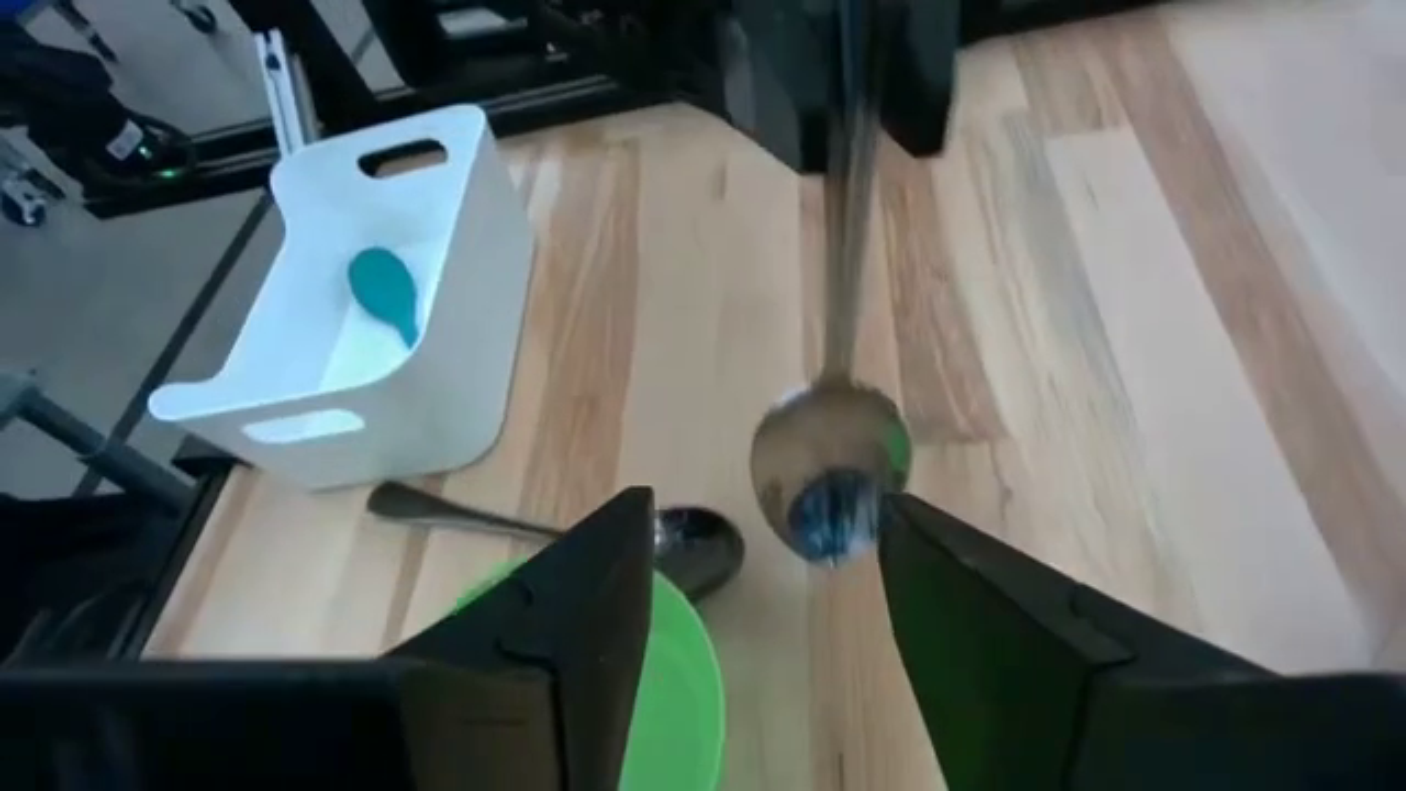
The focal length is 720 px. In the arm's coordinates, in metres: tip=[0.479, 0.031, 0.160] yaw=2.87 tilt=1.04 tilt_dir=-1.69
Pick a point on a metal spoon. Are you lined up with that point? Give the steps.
Metal spoon: pixel (831, 447)
Going straight down, the gripper lands at: (861, 758)
Offset right in the image ~ 0.009 m (measured in the arm's xy plane; from this camera angle, the point appears left of the landing spot)
Offset up in the image ~ 0.031 m
Image right, in the arm's axes = (cos(yaw), sin(yaw)) = (cos(2.87), sin(2.87)) = (-0.963, 0.268)
Image up, in the arm's axes = (-sin(yaw), cos(yaw)) = (-0.268, -0.963)
Move = offset right * image right + offset up * image up = 0.009 * (-0.963, 0.268) + 0.031 * (-0.268, -0.963) = (-0.017, -0.027) m
Target = tip + move = (0.479, 0.031) + (-0.017, -0.027) = (0.462, 0.004) m
Distance to move = sqrt((-0.017)**2 + (-0.027)**2) = 0.032 m
Lined up (within 0.02 m)? 0.032 >= 0.02, so no
